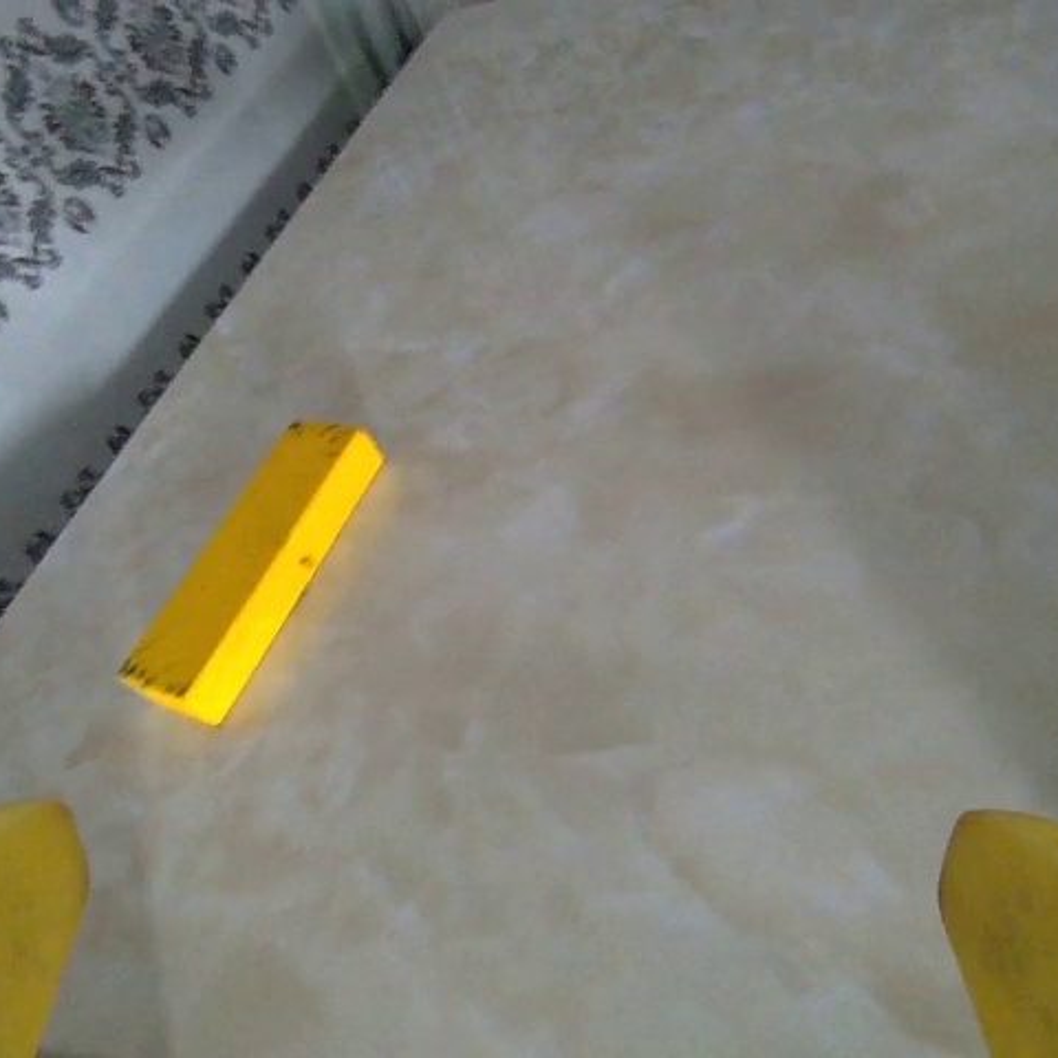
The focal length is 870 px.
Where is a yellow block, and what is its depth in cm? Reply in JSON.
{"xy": [256, 574], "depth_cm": 23.1}
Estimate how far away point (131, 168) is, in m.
0.382
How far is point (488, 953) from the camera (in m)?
0.167
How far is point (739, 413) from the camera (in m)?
0.224
